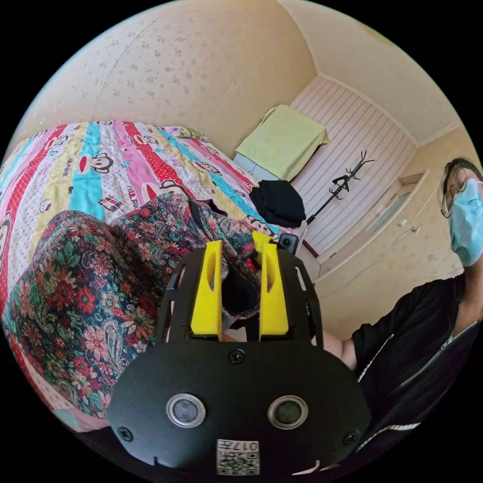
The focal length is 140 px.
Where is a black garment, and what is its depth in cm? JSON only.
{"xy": [279, 204], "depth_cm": 77.5}
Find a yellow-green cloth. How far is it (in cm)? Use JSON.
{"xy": [284, 141], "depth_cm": 180.6}
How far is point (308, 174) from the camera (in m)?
2.213
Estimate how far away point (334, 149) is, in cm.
181.5
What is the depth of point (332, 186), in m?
2.049
